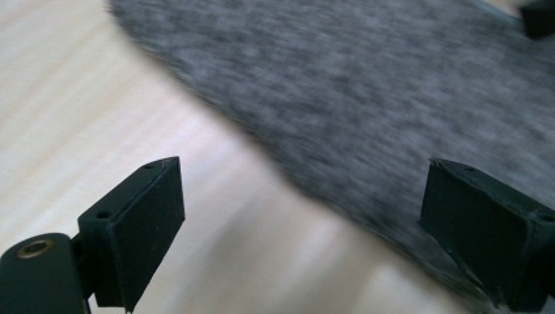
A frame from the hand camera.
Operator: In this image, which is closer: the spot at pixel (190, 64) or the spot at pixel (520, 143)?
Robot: The spot at pixel (520, 143)
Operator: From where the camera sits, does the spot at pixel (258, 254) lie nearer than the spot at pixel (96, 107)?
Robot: Yes
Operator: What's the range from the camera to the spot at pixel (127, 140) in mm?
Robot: 138mm
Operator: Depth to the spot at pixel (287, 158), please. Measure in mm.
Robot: 131mm
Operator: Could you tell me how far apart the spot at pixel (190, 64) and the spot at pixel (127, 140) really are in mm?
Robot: 52mm
